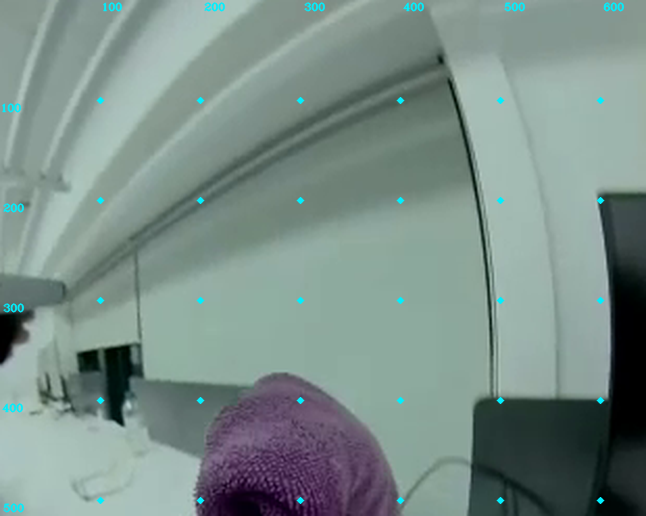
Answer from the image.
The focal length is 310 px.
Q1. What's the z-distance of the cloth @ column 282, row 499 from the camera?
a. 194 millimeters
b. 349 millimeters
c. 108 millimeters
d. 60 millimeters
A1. d

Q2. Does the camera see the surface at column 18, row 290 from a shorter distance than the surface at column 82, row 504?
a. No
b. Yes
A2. b

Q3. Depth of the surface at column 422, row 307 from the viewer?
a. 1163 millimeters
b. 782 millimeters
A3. b

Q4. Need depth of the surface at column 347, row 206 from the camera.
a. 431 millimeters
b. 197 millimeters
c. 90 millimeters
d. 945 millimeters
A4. d

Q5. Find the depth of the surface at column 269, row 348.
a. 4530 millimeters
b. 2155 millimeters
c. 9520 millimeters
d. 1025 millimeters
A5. d

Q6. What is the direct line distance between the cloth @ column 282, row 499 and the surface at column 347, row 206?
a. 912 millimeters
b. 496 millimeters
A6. a

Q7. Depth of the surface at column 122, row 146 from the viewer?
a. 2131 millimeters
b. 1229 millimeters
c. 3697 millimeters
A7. b

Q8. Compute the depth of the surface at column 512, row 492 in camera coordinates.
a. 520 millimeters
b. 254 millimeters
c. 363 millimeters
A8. c

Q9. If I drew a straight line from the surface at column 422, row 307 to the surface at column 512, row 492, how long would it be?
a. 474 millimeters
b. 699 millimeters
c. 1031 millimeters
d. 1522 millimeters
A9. a

